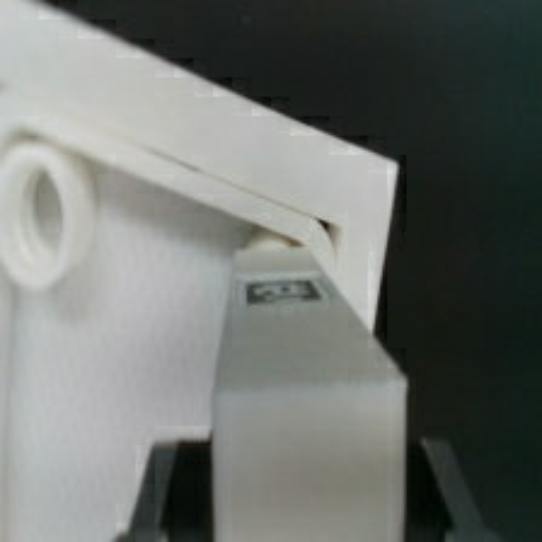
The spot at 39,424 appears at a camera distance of nineteen centimetres.
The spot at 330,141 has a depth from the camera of sixteen centimetres.
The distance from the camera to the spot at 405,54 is nineteen centimetres.
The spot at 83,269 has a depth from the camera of nineteen centimetres.
